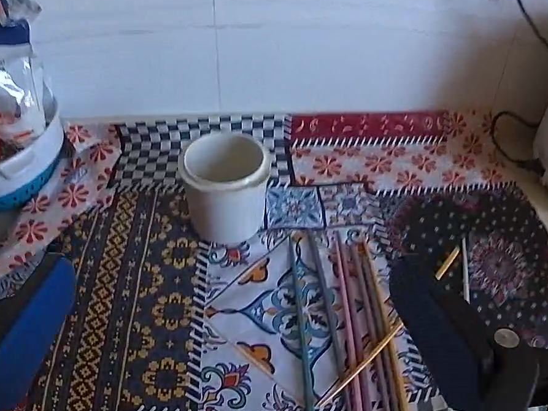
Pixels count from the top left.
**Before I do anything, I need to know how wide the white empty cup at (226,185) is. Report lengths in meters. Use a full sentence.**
Measured across, the white empty cup at (226,185) comes to 0.086 m.

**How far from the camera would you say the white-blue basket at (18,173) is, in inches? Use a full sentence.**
The z-distance from the camera to the white-blue basket at (18,173) is 15.2 in.

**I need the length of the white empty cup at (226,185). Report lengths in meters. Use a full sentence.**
The estimated length of the white empty cup at (226,185) is 0.124 m.

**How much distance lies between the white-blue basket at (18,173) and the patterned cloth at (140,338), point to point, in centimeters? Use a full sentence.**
The distance from the white-blue basket at (18,173) to the patterned cloth at (140,338) is 23.2 cm.

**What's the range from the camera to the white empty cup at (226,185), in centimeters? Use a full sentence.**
The distance between the lens and the white empty cup at (226,185) is 36.1 cm.

